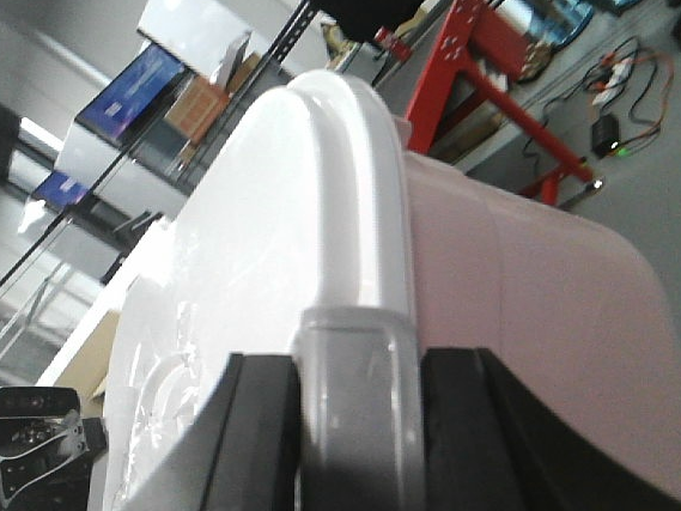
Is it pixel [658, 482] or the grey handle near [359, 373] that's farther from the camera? Pixel [658, 482].
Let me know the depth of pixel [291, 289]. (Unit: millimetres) Roughly 136 mm.
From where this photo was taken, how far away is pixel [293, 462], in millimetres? Roughly 90 mm.
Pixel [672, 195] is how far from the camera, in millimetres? Roughly 1557 mm.
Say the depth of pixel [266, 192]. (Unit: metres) Roughly 0.163 m.
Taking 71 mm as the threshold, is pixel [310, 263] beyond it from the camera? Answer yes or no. Yes.
